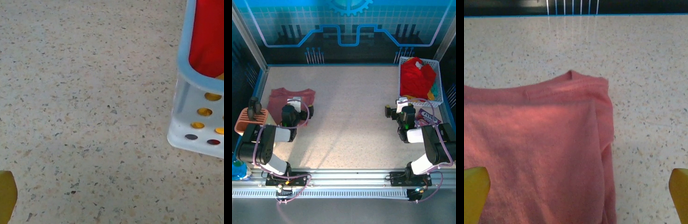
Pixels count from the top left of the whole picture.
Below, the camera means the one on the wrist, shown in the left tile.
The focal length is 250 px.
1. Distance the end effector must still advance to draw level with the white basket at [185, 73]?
approximately 4.1cm
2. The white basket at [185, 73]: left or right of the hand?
right
